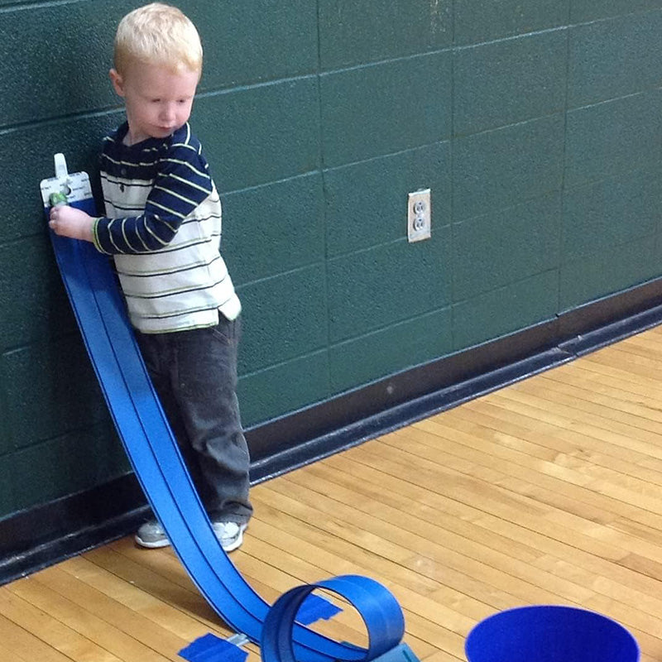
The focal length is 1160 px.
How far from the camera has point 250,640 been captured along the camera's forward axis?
2.21 meters

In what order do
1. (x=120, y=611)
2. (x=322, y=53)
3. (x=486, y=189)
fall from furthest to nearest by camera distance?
1. (x=486, y=189)
2. (x=322, y=53)
3. (x=120, y=611)

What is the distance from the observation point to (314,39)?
9.04ft

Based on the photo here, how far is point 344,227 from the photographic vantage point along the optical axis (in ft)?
9.74

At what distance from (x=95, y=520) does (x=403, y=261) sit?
109 cm

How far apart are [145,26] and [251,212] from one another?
630 millimetres

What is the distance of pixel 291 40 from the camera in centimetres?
271

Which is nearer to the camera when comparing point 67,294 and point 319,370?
point 67,294

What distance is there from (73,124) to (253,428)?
2.98 feet

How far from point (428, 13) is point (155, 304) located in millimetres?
1128

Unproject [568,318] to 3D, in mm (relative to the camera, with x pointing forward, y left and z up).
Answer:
(3650, -747, 40)

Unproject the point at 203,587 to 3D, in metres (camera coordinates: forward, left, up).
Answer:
(2.31, 0.26, -0.51)

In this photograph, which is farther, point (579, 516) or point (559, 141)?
point (559, 141)

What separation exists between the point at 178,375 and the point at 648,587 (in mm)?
1072

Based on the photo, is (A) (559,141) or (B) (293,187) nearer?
(B) (293,187)

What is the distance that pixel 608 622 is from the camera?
1.63 metres

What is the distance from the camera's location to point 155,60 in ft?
7.30

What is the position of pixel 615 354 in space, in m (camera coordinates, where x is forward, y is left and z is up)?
(3.60, -0.88, -0.07)

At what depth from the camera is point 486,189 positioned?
3293mm

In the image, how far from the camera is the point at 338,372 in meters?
3.08

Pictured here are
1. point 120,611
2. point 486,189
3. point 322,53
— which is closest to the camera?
point 120,611

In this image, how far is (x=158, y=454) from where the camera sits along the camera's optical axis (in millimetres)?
2453

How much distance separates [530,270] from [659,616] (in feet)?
4.77
